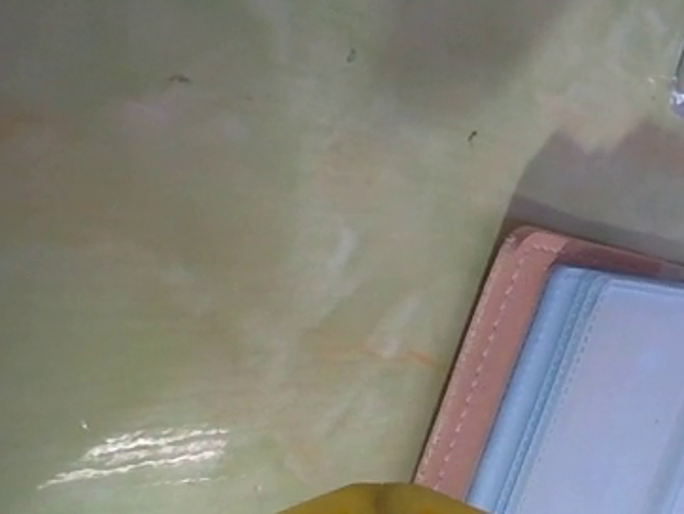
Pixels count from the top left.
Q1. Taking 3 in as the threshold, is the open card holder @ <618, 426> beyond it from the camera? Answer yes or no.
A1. Yes

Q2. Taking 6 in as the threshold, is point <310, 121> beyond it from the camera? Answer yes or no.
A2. No

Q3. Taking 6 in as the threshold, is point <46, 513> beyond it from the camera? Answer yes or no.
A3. No

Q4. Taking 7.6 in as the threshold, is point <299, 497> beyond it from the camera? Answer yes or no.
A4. No

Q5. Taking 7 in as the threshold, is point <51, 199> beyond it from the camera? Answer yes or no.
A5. No

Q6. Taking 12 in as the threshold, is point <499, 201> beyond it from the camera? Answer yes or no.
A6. No

